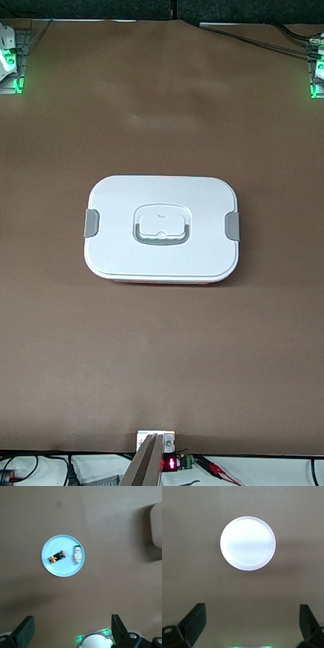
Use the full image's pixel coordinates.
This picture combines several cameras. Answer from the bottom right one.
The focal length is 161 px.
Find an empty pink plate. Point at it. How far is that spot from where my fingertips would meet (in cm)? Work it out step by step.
Where the fingertips would meet: pixel (254, 607), depth ~ 16.4 cm
Empty pink plate: pixel (247, 544), depth ~ 55.1 cm
Ahead = object depth - fingertip depth = 55.1 - 16.4 = 38.7 cm
Right of the fingertips ~ -4.7 cm
Down from the fingertips ~ -7.9 cm
Total distance = sqrt(ahead**2 + right**2 + down**2) = sqrt(38.7**2 + (-4.7)**2 + (-7.9)**2) = 39.8 cm
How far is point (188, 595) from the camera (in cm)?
59.3
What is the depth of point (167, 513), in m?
0.53
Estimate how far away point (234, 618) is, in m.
0.62
